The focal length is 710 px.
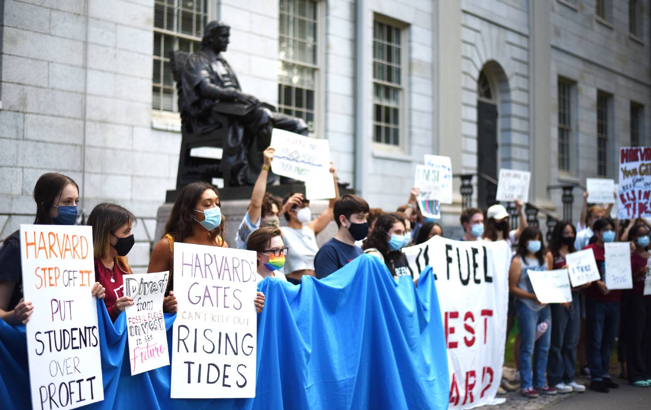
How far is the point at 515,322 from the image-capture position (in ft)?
26.4

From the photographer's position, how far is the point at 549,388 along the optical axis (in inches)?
297

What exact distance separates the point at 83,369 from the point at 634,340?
683 centimetres

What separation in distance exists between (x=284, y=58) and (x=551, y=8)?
1022 cm

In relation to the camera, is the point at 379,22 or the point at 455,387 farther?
the point at 379,22

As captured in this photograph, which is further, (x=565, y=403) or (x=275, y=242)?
(x=565, y=403)

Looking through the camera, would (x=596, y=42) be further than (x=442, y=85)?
Yes

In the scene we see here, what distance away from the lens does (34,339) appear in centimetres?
324

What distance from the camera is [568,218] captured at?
19.3 meters

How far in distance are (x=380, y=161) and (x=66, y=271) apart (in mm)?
11562

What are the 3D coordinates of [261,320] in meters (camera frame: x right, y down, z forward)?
(-0.40, 0.72, 4.45)

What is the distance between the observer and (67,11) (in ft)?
32.1

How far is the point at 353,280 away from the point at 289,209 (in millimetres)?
1615

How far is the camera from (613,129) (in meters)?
23.2

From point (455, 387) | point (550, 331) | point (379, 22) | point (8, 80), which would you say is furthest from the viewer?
point (379, 22)

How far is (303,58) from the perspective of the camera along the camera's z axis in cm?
1367

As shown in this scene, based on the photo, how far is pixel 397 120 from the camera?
15.6 meters

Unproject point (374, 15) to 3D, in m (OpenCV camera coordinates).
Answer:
(1.02, -3.97, 14.91)

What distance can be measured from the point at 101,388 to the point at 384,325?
228 cm

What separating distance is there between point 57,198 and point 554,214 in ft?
57.3

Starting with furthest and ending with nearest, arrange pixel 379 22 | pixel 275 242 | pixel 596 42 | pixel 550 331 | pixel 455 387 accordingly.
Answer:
pixel 596 42
pixel 379 22
pixel 550 331
pixel 455 387
pixel 275 242

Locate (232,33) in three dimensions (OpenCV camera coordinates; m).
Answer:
(-1.56, -2.88, 11.98)

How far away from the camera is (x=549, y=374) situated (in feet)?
25.1
